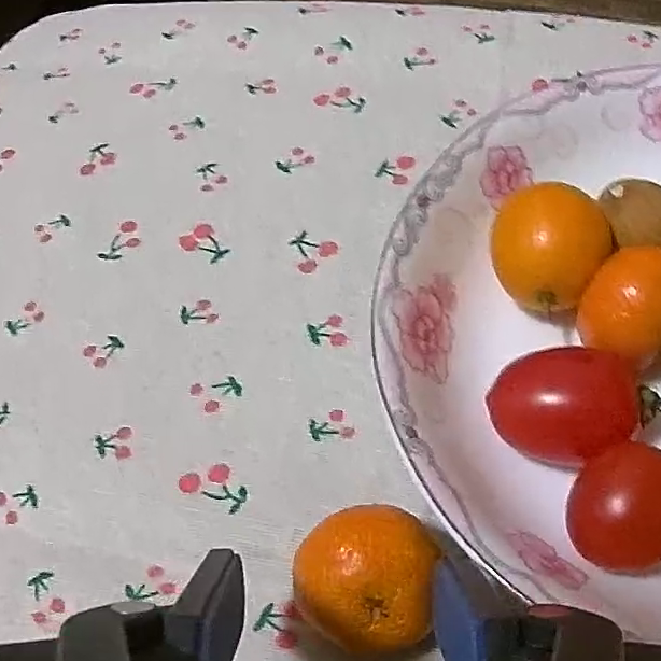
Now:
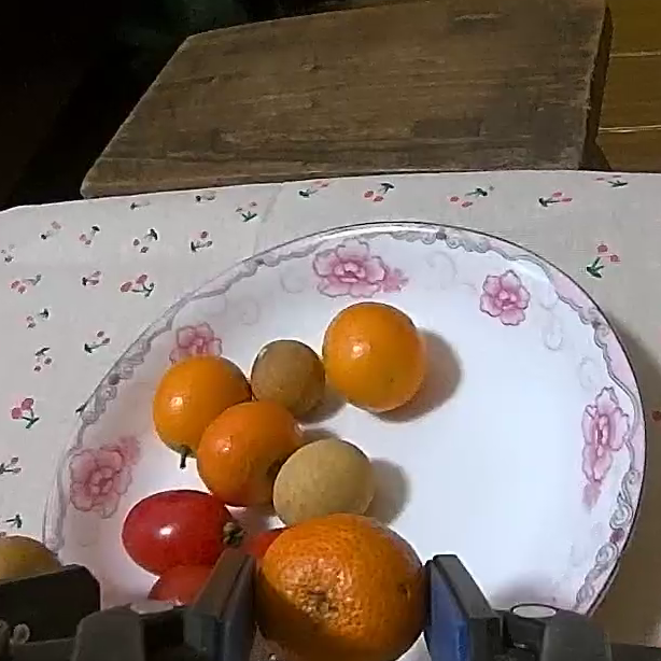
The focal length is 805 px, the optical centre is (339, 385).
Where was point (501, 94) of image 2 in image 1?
out of view
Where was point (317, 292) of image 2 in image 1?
[639, 132]
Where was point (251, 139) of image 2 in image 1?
out of view
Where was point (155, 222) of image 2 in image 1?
[343, 30]
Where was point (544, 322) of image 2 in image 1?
out of view
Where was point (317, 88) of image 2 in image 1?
out of view
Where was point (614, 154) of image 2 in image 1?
out of view
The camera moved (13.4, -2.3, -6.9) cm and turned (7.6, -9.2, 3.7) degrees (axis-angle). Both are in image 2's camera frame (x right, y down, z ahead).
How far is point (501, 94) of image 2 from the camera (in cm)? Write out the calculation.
In image 1: out of view, so can't triangulate
Depth ≈ 36.0 cm
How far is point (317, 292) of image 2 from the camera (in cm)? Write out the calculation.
In image 1: (639, 132)
Lens distortion: too large to triangulate
Depth ≈ 29.1 cm
